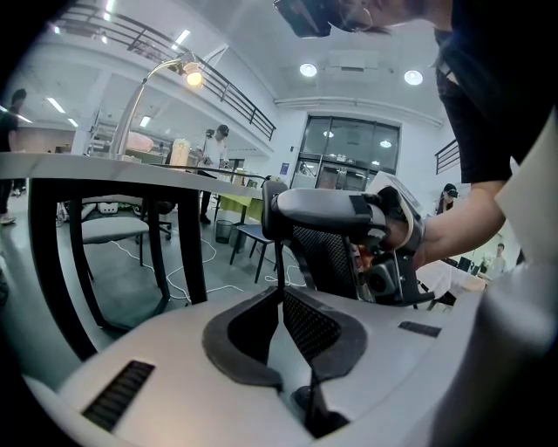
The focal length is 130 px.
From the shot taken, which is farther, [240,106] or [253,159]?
[253,159]

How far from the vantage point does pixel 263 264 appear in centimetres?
138.5

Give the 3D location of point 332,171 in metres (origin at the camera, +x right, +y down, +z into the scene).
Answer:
(1.684, -1.754, 4.034)

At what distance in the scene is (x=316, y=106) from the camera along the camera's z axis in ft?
12.112

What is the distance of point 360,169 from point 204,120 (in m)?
4.589

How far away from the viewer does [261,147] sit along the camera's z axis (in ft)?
13.408

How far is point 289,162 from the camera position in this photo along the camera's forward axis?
437.0cm

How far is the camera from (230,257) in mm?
1335

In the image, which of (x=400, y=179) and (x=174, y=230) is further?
(x=400, y=179)

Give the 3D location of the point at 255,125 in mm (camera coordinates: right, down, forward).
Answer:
(-864, -3241, 3674)

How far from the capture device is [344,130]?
3.729 m

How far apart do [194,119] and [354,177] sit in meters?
4.760

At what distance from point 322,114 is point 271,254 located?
201.50 inches

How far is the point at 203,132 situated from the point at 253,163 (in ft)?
7.309

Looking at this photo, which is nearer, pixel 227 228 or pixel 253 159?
pixel 227 228

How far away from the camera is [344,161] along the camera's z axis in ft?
12.489

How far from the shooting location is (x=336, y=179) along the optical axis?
13.187 ft
